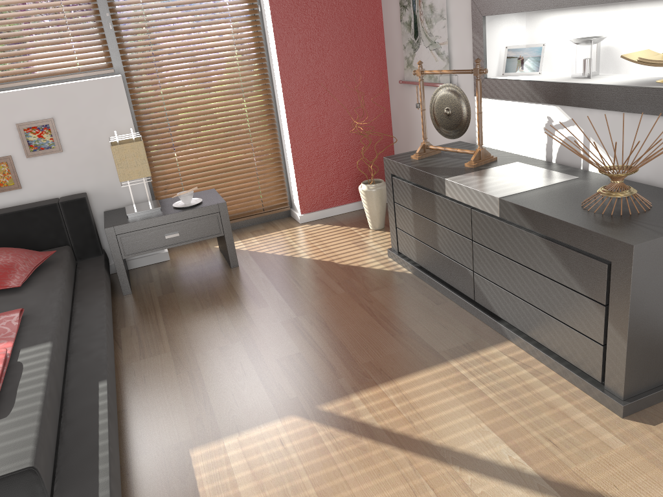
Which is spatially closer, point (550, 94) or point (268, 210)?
point (550, 94)

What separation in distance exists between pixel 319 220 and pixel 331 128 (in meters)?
0.67

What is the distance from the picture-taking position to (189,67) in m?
3.80

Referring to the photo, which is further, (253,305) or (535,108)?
(253,305)

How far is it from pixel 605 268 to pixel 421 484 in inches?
35.1

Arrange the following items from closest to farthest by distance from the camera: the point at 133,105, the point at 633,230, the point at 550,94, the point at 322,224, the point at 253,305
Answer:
the point at 633,230 < the point at 550,94 < the point at 253,305 < the point at 133,105 < the point at 322,224

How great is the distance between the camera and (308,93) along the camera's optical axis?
398 cm

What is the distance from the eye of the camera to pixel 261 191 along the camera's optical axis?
4.25 metres

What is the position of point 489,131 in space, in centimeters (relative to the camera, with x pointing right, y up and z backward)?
(87, 65, -317)

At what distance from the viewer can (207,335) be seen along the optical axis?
2.80 metres

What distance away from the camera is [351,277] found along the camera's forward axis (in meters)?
3.22

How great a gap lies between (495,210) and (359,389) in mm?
899

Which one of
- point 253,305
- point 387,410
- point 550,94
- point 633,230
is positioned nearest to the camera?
point 633,230

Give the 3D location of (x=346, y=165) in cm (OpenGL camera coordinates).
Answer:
(11, 61, -424)

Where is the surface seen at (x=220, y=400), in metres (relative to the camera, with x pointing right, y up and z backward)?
(-0.44, -0.60, -2.28)

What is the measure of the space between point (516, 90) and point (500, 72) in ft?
0.97

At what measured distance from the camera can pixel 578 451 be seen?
1.79 m

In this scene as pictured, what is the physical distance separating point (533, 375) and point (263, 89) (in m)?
2.78

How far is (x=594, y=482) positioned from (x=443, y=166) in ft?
5.31

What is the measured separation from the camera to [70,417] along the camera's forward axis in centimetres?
197

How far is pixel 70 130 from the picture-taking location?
11.2ft

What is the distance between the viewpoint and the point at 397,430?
198cm
